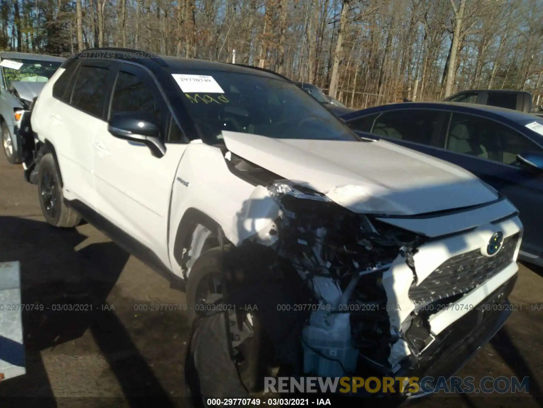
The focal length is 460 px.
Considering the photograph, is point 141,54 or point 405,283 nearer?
point 405,283

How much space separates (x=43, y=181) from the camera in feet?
15.6

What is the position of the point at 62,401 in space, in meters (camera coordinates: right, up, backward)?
(-1.13, -1.06, -2.46)

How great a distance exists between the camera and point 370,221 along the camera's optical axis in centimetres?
207

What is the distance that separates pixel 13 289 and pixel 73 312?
1006mm

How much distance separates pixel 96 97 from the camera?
12.9ft

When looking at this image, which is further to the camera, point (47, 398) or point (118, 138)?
point (118, 138)

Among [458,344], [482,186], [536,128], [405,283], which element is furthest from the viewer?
[536,128]

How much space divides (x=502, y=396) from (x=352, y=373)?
139 centimetres

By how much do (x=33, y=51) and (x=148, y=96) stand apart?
32272 mm

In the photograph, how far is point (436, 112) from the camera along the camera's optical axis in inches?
204

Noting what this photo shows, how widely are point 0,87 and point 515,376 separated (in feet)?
27.7

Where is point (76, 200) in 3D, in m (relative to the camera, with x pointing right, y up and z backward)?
(-1.76, 0.03, -4.12)

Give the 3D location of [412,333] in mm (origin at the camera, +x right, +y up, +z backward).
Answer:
(638, -581, -2064)

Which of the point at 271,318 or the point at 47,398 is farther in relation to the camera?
the point at 47,398

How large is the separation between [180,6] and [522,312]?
17.1 m

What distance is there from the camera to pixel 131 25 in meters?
25.0

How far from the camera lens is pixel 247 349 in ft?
6.95

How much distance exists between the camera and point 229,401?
2.10 meters

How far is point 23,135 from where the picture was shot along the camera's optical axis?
5.45 meters

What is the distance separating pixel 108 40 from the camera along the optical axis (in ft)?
92.6

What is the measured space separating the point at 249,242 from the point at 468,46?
30909mm

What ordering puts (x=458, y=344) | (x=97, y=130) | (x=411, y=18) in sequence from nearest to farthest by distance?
(x=458, y=344) → (x=97, y=130) → (x=411, y=18)
